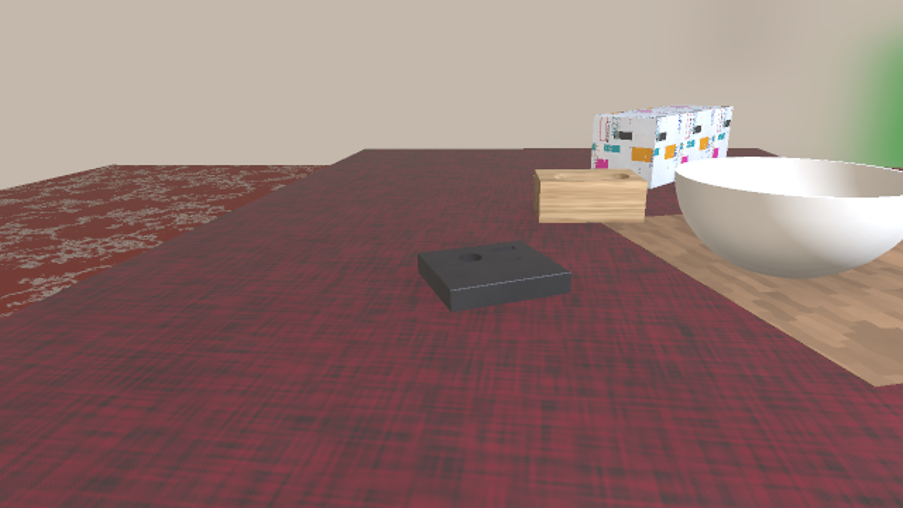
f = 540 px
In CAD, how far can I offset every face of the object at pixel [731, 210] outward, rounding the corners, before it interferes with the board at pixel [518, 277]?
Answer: about 114 mm
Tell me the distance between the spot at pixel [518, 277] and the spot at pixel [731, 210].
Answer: about 160 mm
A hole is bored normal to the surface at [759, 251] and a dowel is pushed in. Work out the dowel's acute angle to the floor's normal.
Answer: about 54°
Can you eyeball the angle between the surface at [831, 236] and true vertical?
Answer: about 20°
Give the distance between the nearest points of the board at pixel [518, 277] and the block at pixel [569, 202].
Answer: about 116 mm
